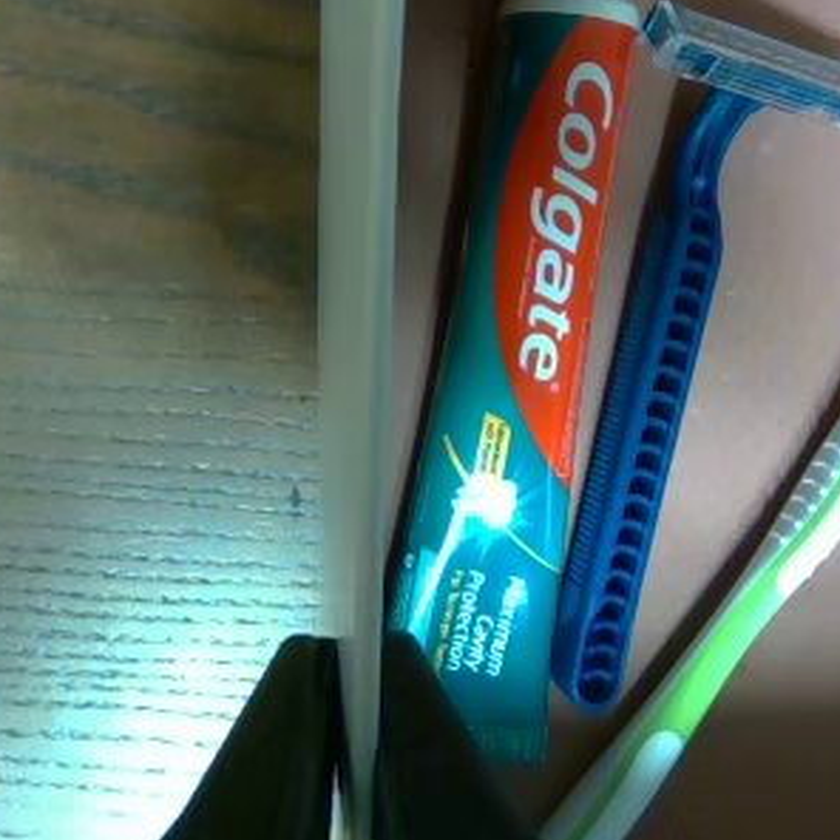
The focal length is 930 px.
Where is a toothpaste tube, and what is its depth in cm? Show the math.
Position in the image: (498, 455)
Edges: (455, 297), (587, 314)
Size in pixels = sqrt((587 - 455)^2 + (314 - 297)^2) = 133 px
Real size ≈ 2.1 cm
Depth = focal length * real size / size in pixels = 930 * 2.1 / 133 = 14.7 cm
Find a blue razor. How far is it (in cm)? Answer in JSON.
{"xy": [756, 69], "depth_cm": 15.0}
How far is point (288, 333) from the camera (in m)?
0.16
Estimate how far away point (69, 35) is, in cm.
14.9
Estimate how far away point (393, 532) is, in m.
0.15
